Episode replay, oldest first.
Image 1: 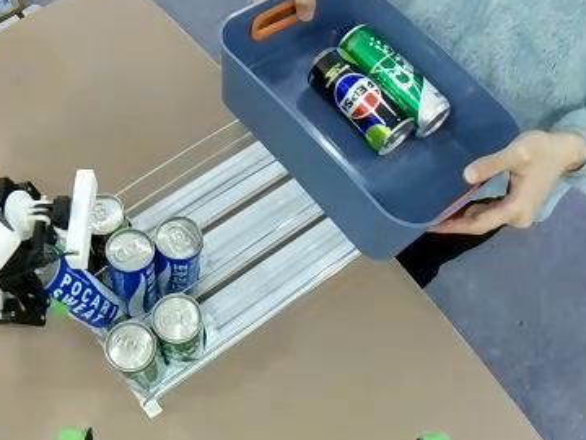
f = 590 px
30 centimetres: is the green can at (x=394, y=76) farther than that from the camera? yes
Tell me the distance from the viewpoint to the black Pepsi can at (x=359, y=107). 63.0 centimetres
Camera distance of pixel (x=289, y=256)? 76.0 centimetres
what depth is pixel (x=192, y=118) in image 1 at 84.2 centimetres
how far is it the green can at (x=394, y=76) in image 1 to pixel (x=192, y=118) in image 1 33.4 centimetres
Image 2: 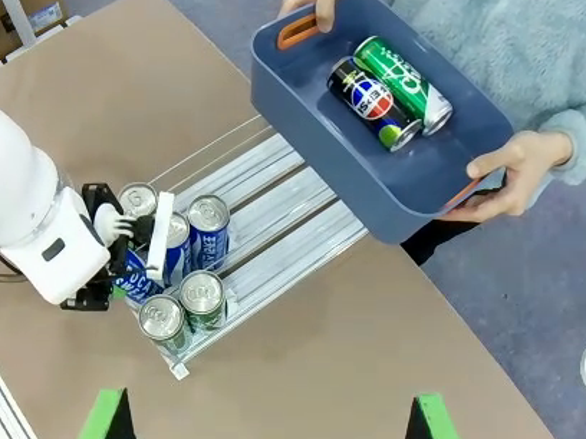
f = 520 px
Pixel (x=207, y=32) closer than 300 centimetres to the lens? yes
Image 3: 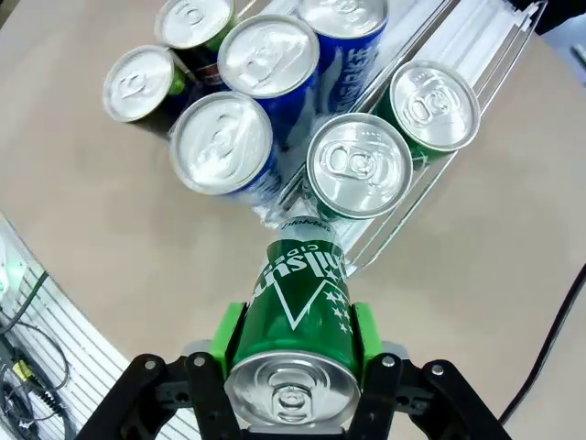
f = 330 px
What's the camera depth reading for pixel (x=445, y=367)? 9.5 centimetres
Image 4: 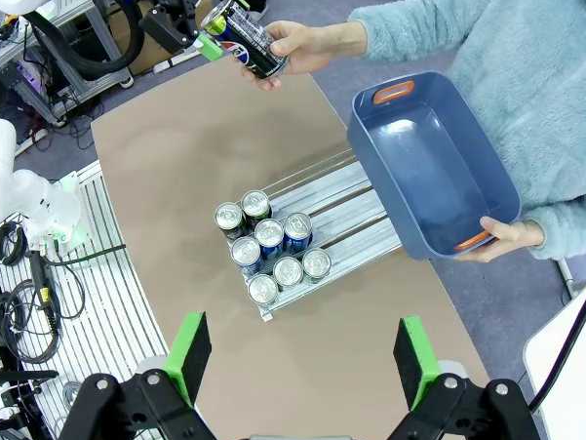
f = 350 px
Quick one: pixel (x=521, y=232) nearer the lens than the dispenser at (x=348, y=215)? yes
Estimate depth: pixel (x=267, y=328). 70.4 centimetres
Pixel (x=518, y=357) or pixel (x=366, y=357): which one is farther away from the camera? pixel (x=518, y=357)
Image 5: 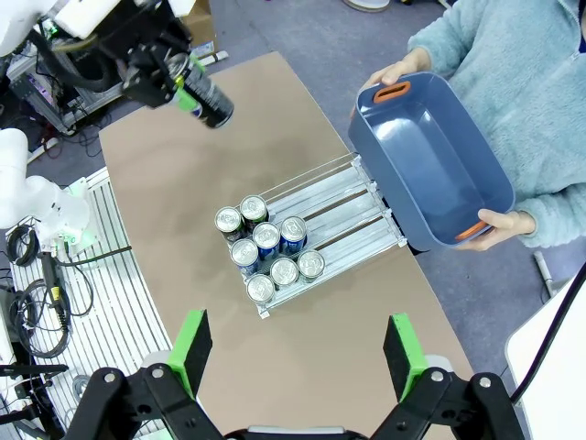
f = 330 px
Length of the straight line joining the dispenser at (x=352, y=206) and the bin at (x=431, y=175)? 22.1 centimetres
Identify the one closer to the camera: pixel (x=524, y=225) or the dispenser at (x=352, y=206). pixel (x=524, y=225)
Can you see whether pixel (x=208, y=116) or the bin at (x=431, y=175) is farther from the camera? the bin at (x=431, y=175)
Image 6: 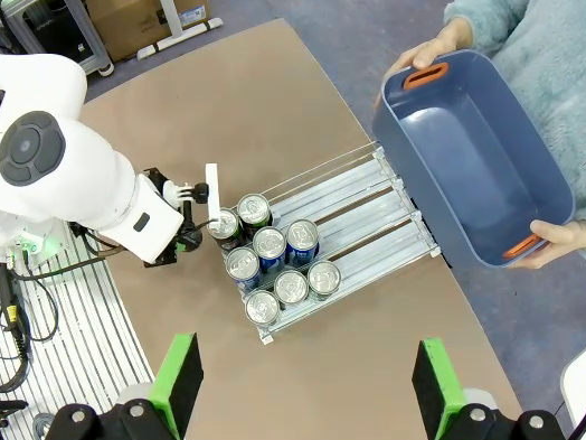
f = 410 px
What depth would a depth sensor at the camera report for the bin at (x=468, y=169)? 63.8 centimetres
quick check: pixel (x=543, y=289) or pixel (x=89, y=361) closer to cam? pixel (x=89, y=361)
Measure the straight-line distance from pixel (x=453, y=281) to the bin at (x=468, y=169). 23.1 centimetres
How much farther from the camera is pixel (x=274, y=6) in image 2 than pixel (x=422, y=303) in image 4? 139.4 centimetres
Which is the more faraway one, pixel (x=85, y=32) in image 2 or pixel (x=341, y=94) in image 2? pixel (x=85, y=32) in image 2
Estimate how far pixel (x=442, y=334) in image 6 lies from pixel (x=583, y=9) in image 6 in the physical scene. 61.5 centimetres
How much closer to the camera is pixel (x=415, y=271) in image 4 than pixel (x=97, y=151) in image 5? 103.5 centimetres
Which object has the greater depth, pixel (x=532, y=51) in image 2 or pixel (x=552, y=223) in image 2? pixel (x=552, y=223) in image 2
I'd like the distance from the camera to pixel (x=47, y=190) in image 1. 76.8 centimetres
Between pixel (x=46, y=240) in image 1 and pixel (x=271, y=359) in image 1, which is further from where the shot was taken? pixel (x=271, y=359) in image 1
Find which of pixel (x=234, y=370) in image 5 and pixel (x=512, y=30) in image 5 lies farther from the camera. pixel (x=234, y=370) in image 5
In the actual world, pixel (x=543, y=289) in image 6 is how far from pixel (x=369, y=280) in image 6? 142.1 centimetres
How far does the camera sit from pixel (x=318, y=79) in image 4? 192.2 centimetres
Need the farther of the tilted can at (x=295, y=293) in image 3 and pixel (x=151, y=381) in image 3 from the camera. the tilted can at (x=295, y=293) in image 3
